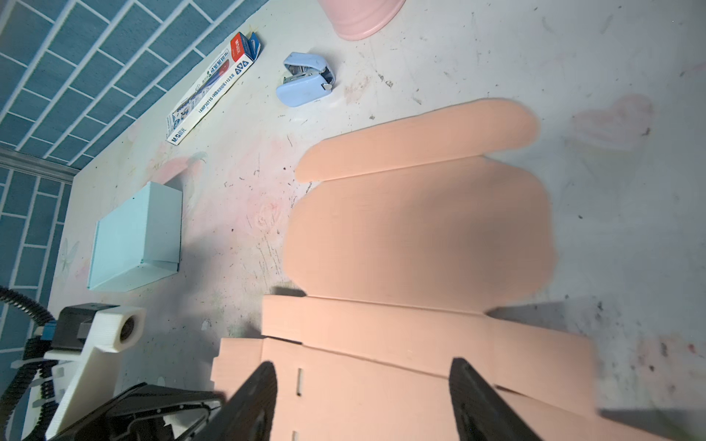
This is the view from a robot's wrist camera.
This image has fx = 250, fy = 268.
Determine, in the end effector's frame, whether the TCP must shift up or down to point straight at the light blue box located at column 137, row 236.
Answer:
Down.
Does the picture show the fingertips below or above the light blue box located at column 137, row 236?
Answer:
Below.
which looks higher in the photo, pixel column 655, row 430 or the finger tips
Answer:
The finger tips.
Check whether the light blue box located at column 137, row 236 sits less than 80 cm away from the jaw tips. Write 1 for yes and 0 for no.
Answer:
1
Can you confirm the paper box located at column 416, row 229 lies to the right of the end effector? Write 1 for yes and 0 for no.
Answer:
1
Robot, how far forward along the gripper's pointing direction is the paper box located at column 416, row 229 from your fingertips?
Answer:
109 mm.
